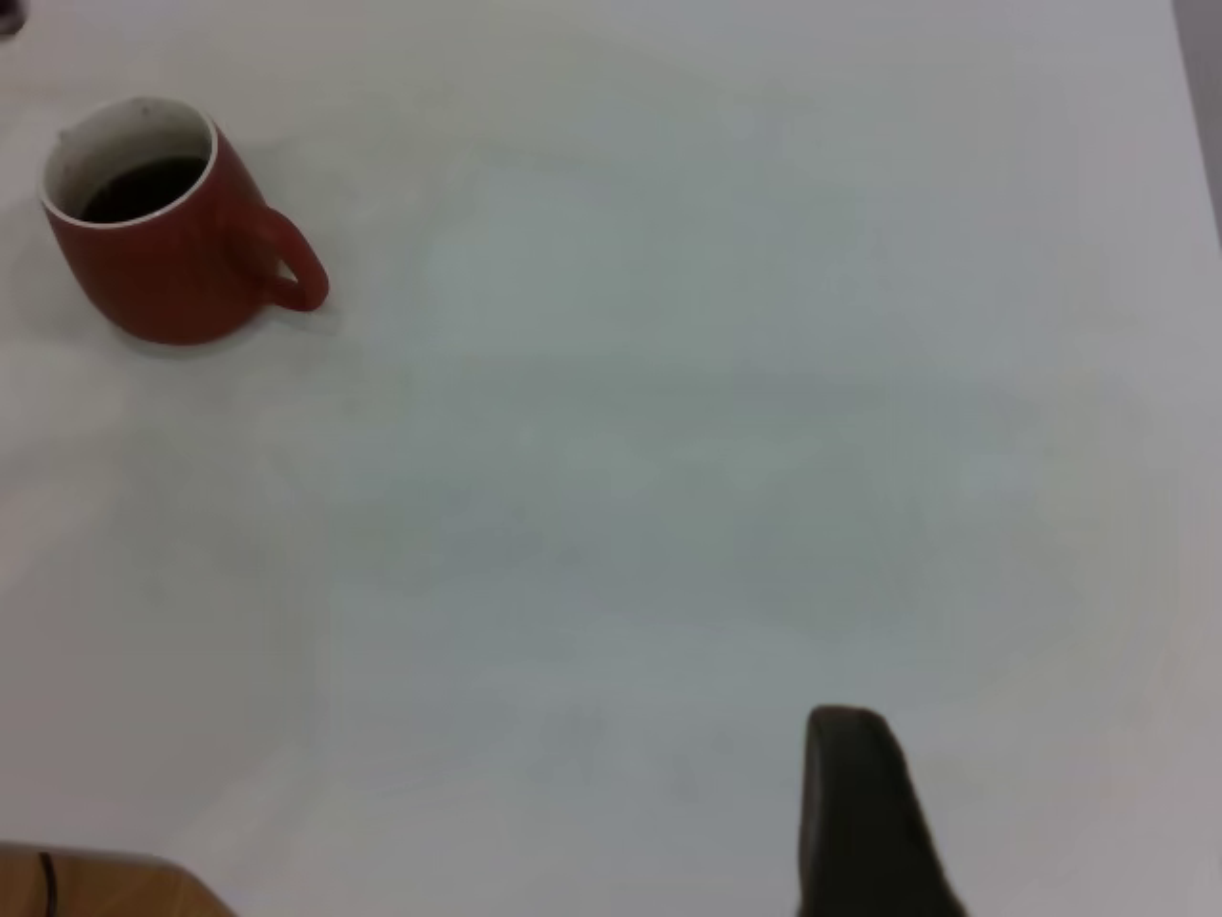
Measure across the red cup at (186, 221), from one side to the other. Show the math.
True span ≈ 9.7 cm
Opposite edges: (90, 299), (247, 174)
Span in pixels = √((247 - 90)² + (299 - 174)²) = 201 px
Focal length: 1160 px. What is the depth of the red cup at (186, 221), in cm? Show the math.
Depth = focal length · true span / span in pixels = 1160 · 9.7 / 201 = 56.0 cm
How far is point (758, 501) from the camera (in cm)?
53.2
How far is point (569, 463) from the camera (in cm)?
54.3
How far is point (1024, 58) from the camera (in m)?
0.659
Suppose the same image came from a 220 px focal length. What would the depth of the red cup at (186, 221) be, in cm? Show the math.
Depth = focal length · true span / span in pixels = 220 · 9.7 / 201 = 10.6 cm
